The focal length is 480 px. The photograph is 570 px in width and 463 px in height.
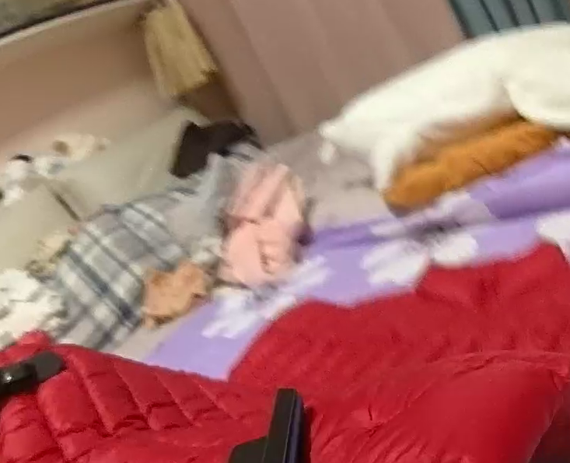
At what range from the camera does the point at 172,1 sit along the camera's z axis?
159.0 centimetres

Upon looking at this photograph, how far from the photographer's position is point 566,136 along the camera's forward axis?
0.56 m

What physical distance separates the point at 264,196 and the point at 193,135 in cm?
78.7

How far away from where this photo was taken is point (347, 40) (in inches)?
56.28

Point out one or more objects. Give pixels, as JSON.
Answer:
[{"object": "jacket", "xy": [451, 371]}]

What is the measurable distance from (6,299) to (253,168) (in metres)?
0.63

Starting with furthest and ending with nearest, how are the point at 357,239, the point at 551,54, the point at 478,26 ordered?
the point at 478,26 > the point at 357,239 > the point at 551,54

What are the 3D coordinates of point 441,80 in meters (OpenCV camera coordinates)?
(0.232, -0.235, 0.695)

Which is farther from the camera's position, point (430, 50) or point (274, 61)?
point (274, 61)

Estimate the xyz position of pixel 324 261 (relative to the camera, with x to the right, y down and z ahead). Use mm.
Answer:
(68, 51, 836)

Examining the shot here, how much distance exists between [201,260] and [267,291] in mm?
187

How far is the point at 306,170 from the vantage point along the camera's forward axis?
1216 millimetres

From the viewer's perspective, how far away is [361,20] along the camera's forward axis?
53.88 inches

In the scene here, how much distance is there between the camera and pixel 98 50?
1.64 metres

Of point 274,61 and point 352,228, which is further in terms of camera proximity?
point 274,61

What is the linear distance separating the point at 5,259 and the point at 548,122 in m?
1.26

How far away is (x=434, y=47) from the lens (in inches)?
50.64

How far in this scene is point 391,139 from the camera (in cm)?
72.3
